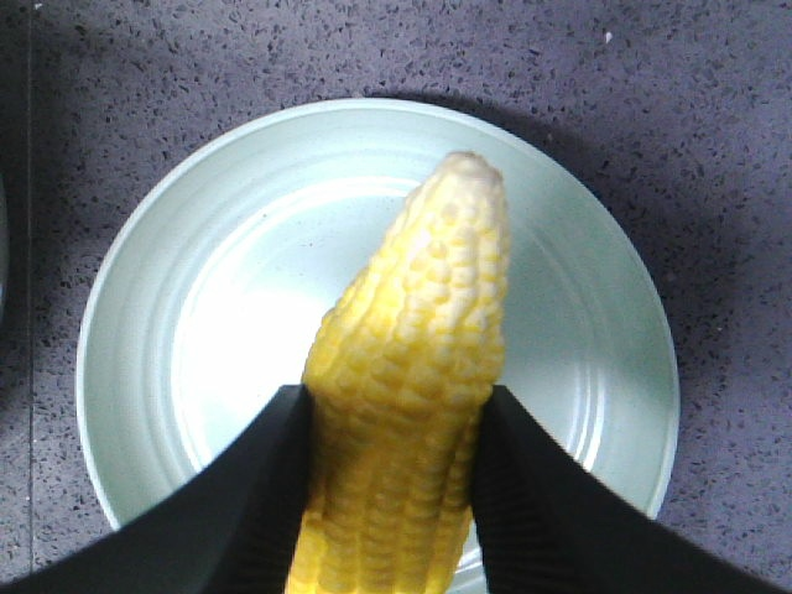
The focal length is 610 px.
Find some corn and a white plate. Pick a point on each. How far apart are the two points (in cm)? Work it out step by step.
Corn: at (405, 364), depth ≈ 10.8 cm
White plate: at (220, 275), depth ≈ 22.1 cm
Difference in the image plane ≈ 6.7 cm
Depth difference = 22.1 - 10.8 = 11.3 cm
Straight-line distance = √(difference in the image plane² + depth difference²) = √(6.7² + 11.3²) = 13.1 cm
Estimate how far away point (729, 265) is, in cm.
21.5
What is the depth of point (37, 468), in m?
0.25
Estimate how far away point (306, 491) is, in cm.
11.1
